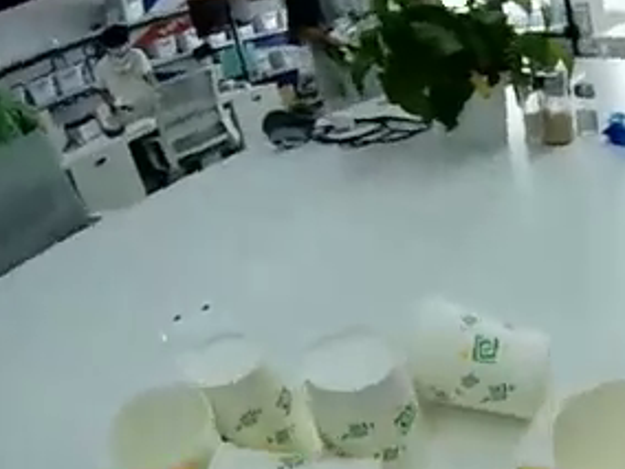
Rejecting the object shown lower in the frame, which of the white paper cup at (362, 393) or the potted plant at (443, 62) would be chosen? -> the potted plant
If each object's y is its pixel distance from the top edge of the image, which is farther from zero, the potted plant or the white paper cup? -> the white paper cup
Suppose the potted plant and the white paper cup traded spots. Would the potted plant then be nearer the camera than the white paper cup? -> yes
